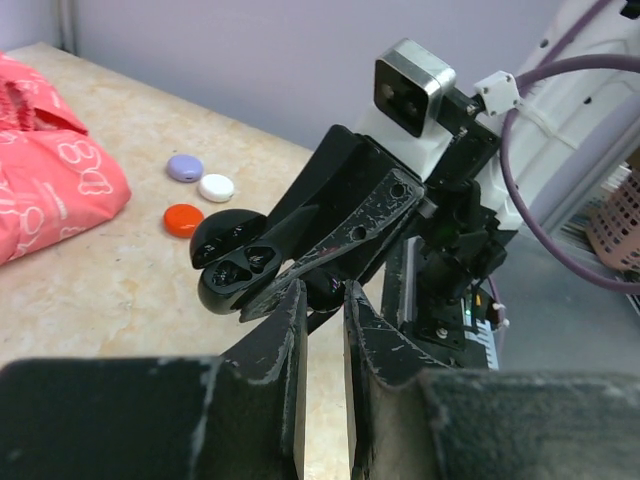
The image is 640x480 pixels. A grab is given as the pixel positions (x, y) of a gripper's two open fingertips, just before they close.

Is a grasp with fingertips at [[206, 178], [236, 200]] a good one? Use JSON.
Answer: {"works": true}

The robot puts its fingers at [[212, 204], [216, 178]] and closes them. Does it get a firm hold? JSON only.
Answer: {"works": true}

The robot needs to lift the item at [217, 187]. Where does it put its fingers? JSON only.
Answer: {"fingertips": [[191, 186], [240, 196]]}

